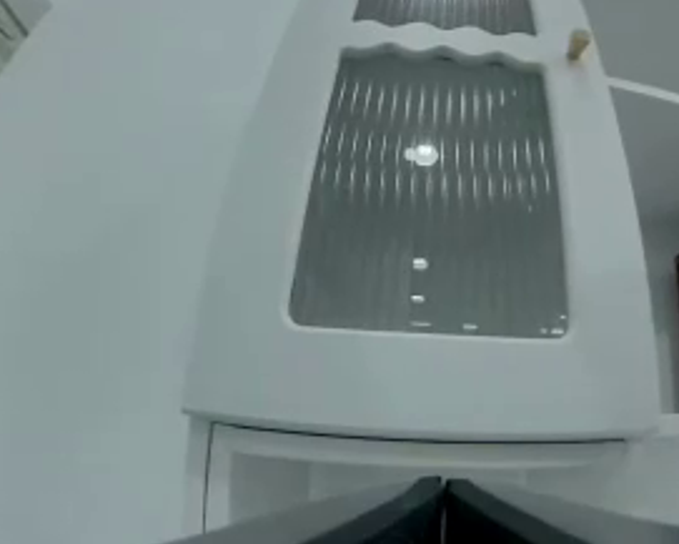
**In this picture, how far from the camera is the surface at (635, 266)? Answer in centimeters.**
20.7 cm.

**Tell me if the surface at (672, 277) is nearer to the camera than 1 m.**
Yes

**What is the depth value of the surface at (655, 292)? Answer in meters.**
Looks like 0.438 m.

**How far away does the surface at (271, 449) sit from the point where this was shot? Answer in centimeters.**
Roughly 22.7 cm.

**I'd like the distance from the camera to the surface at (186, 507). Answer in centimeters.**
22.5 cm.

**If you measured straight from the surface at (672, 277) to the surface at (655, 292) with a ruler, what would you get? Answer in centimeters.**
Roughly 4.6 cm in a straight line.

